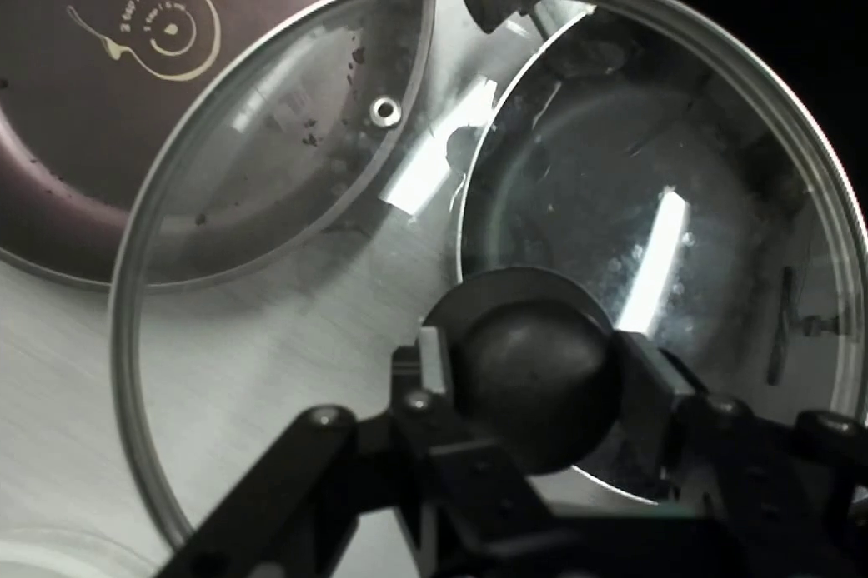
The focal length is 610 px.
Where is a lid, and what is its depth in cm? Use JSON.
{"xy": [612, 159], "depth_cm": 22.2}
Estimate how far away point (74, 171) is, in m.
0.377
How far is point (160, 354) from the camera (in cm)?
38.7
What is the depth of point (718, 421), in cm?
11.9
